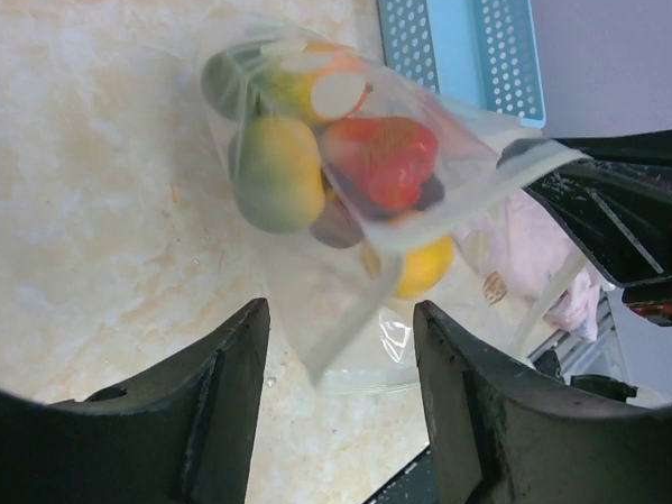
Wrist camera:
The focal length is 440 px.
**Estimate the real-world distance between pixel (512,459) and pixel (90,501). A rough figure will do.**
2 inches

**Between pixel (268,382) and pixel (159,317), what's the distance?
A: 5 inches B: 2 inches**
A: 5 inches

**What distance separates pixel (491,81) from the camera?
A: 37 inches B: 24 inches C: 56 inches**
B: 24 inches

